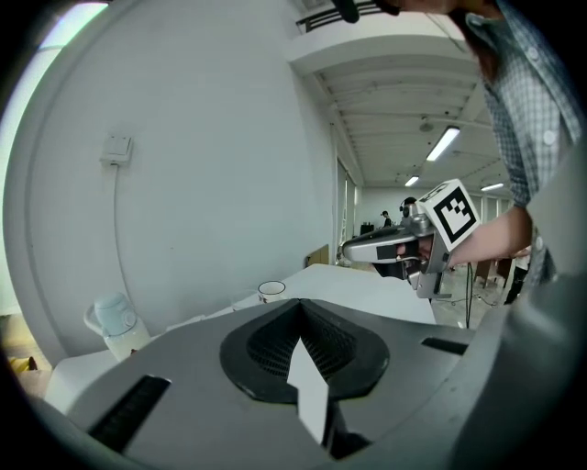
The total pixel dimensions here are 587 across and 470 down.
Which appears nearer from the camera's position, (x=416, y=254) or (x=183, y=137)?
(x=416, y=254)

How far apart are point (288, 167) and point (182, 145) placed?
0.647m

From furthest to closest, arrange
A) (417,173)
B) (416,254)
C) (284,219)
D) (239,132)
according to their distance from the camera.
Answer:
(417,173)
(284,219)
(239,132)
(416,254)

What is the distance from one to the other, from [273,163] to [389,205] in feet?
15.207

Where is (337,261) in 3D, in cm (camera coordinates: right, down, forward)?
(65.4, 42.9, 209.3)

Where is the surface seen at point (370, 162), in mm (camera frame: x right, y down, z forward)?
(2045, -1958, 3281)

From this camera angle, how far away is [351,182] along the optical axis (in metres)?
4.145

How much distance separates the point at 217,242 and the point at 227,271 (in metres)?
0.131

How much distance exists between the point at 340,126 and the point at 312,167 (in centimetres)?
130.5

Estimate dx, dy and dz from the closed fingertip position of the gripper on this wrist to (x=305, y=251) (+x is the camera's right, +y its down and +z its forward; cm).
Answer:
(8.4, 10.2, 105.8)

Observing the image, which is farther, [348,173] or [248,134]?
[348,173]

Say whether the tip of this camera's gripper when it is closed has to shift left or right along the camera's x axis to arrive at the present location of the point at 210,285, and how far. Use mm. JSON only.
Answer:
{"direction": "left", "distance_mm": 336}

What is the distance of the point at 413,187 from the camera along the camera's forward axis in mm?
3609

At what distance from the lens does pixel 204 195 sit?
44.0 centimetres

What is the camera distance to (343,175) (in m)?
3.252

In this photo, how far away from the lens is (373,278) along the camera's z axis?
2.044ft

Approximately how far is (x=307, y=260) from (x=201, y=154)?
1026 mm

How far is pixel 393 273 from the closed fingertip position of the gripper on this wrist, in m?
0.186

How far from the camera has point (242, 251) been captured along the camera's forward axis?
0.607m

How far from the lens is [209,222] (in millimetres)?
467

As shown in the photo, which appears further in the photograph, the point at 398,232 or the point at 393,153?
the point at 393,153

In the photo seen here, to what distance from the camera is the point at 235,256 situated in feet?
1.884

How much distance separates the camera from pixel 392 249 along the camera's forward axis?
0.163 meters

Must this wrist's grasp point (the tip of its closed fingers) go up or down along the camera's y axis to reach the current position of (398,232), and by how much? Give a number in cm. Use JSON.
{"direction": "up", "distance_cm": 5.5}

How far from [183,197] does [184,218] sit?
0.067m

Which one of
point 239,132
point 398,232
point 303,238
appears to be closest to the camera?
point 398,232

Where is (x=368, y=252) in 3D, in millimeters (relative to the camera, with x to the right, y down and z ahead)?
(102, 27, 180)
